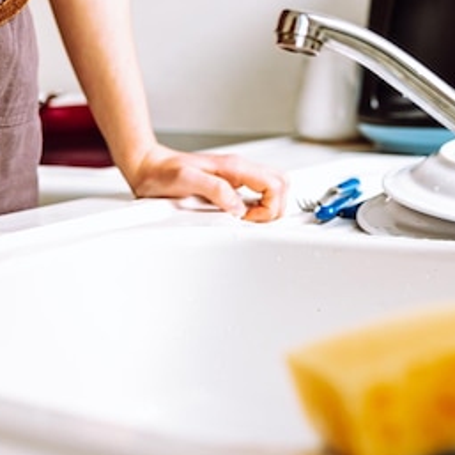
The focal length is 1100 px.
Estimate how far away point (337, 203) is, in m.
0.875
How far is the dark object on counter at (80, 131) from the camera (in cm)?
145.4
